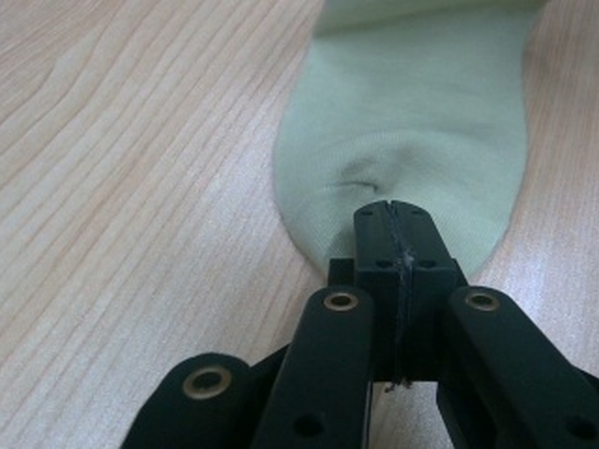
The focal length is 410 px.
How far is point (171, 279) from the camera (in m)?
0.110
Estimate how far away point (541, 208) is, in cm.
12.2
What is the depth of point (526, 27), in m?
0.158
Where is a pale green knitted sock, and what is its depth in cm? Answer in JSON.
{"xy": [403, 126], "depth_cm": 11.9}
